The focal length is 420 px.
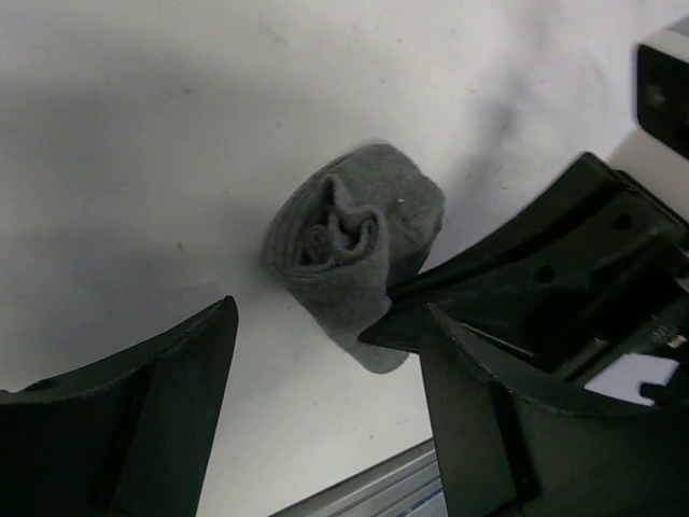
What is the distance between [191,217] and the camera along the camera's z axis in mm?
145

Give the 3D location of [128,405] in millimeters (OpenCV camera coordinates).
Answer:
(-37, 25, 73)

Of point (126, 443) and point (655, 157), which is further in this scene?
point (655, 157)

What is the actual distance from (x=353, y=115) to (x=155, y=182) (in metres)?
0.084

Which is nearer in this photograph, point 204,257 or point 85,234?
point 85,234

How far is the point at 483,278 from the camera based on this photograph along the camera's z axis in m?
0.179

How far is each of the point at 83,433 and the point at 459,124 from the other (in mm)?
215

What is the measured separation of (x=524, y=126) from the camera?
0.268m

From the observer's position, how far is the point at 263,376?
199 millimetres

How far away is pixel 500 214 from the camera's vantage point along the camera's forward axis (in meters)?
0.291

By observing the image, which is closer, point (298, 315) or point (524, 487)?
point (524, 487)

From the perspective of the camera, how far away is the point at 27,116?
10.6cm

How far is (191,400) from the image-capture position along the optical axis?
0.103 meters

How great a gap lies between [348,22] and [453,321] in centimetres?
11.6

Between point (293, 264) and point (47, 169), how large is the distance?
0.284 feet

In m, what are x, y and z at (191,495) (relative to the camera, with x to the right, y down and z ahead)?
(-0.038, 0.059, 0.106)

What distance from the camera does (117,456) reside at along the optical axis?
7.0 centimetres
